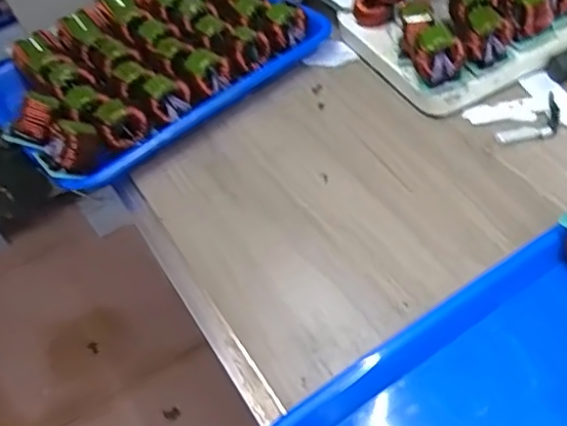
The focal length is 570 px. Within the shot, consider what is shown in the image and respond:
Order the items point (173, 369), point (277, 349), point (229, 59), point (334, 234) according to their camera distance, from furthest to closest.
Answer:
point (173, 369) > point (229, 59) > point (334, 234) > point (277, 349)

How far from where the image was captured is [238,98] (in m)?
0.633

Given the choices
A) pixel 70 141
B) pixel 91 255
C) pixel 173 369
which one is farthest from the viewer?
pixel 91 255

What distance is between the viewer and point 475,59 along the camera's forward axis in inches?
21.73

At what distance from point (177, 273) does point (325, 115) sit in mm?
226

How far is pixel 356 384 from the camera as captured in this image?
1.220ft

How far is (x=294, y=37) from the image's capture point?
664mm

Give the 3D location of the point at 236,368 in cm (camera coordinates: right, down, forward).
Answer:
(-3.4, 11.6, 42.8)

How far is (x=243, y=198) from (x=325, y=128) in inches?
4.56

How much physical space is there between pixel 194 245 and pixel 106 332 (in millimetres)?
930

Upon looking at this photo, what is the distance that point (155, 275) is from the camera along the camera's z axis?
170.9cm

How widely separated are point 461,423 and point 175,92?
425 mm

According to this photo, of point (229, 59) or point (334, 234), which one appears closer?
point (334, 234)

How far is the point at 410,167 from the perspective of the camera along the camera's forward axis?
1.778ft

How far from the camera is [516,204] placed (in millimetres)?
478

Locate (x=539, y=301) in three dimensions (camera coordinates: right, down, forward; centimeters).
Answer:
(18.9, 6.5, 39.6)

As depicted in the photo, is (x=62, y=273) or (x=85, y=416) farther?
(x=62, y=273)

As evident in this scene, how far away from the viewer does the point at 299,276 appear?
47.8 centimetres

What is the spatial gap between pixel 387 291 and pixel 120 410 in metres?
1.023

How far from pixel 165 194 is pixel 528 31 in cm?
39.5

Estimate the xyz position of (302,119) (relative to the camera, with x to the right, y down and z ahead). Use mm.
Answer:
(23, -95, 612)

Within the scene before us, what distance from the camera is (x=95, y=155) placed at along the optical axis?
584 millimetres

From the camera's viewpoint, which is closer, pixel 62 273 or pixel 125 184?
pixel 125 184
